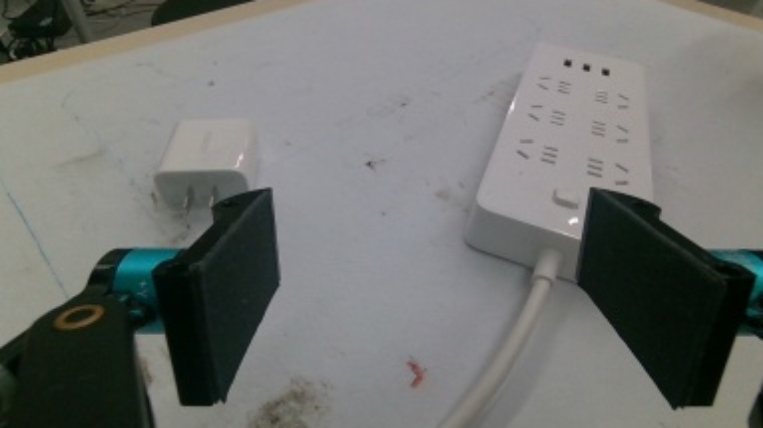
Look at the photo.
### To push the white plastic power strip off the nearer of the photo's left and right edges, which side of it do I poke, left or right?
A: left
B: right
A

### Which edge should a side-to-side scan start from, left or right, if the white UGREEN charger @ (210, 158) is meant to come after the white plastic power strip?
A: right
B: left
A

